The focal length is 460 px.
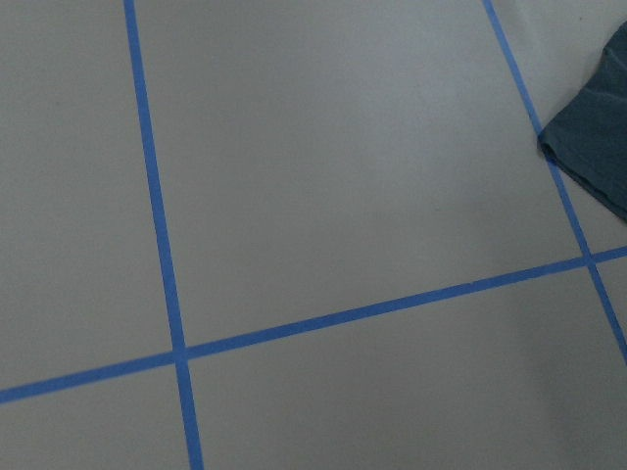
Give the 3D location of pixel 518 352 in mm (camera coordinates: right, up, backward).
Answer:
(188, -105, -419)

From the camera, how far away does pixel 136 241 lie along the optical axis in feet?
1.286

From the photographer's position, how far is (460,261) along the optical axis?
0.435m

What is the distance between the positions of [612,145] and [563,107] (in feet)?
0.221

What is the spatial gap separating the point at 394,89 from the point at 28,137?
352 mm

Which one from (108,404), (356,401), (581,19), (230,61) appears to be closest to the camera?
(108,404)

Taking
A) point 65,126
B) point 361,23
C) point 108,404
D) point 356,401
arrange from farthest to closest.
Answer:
point 361,23 > point 65,126 > point 356,401 > point 108,404

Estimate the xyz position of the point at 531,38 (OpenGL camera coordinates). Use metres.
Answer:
(0.255, 0.234, -0.533)

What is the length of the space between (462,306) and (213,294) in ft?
0.745

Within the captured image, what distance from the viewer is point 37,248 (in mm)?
377

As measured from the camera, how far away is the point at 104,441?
345mm

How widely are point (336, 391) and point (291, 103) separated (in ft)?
0.906

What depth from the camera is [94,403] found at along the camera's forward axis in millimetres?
352

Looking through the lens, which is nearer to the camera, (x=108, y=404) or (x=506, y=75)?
(x=108, y=404)

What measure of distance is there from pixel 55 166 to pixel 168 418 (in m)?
0.237

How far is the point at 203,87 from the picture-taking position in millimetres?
444

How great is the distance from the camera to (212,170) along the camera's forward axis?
16.58 inches

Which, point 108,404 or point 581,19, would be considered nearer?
point 108,404

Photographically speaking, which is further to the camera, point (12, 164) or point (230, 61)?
point (230, 61)

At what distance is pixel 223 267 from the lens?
39.8 centimetres

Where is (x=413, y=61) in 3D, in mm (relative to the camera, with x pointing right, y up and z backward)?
(108, 192, -495)

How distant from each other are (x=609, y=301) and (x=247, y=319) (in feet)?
1.162

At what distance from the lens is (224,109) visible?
0.441 meters
